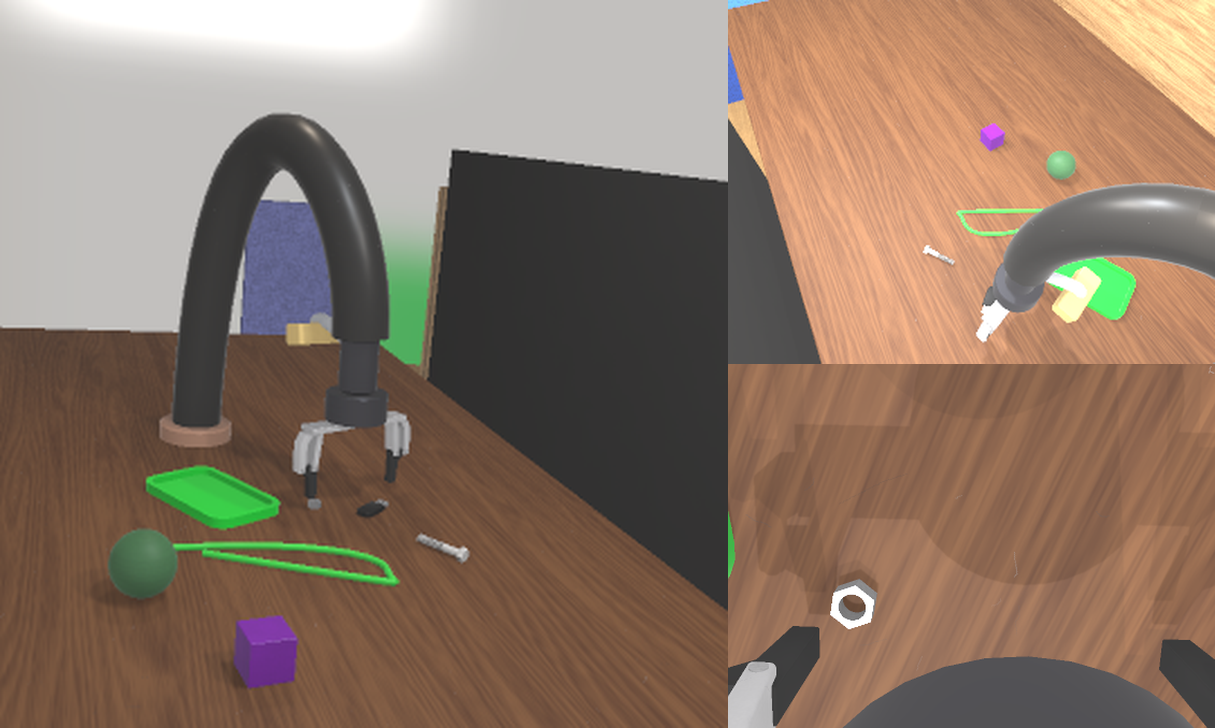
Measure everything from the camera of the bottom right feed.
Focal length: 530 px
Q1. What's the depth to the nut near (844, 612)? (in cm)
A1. 16.8

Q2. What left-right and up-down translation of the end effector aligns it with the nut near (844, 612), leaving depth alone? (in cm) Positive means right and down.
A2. [-4.5, -0.6]

